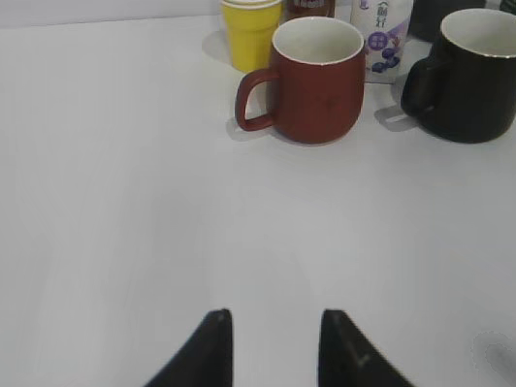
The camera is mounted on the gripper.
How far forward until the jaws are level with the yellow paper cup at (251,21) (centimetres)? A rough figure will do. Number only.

40

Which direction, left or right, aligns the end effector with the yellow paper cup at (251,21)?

left

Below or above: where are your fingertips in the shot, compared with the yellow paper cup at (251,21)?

below

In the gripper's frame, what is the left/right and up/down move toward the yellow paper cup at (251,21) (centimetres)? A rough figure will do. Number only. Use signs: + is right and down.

-2, -9

